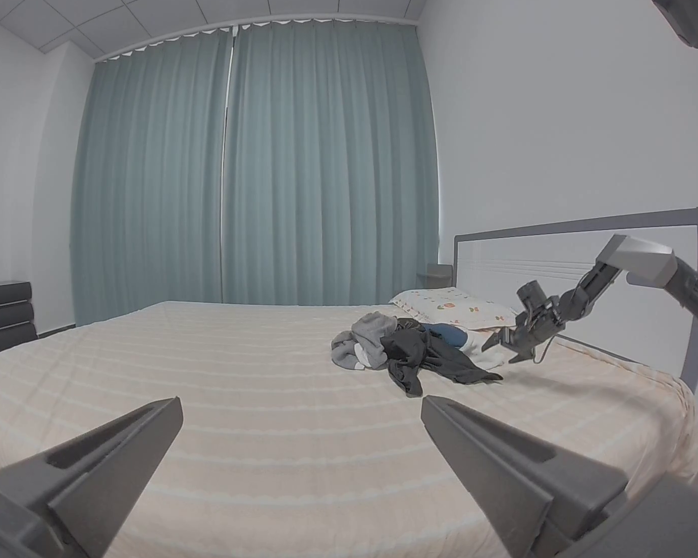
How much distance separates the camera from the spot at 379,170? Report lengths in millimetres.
About 1948 mm.

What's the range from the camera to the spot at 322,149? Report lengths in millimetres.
1868 mm from the camera.

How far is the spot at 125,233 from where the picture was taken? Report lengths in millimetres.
It's roughly 1702 mm from the lens.

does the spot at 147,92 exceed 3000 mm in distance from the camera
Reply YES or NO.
NO.

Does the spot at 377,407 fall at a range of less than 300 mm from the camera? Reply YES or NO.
NO.

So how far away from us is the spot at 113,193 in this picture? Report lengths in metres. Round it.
The camera is 1.65 m from the spot at 113,193.

